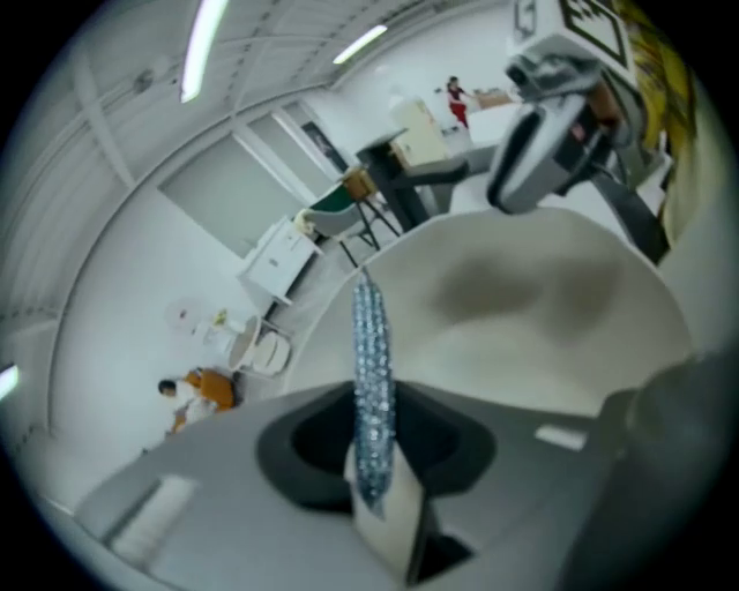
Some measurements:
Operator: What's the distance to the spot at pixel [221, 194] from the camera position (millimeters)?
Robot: 1817 millimeters
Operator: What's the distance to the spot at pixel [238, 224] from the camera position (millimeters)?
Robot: 2068 millimeters
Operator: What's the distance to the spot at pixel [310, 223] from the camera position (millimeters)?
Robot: 1105 millimeters
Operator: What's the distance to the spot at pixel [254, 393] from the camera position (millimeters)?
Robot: 1597 millimeters
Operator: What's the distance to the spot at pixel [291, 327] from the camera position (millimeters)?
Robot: 1887 millimeters
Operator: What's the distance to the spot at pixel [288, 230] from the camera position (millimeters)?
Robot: 2154 millimeters
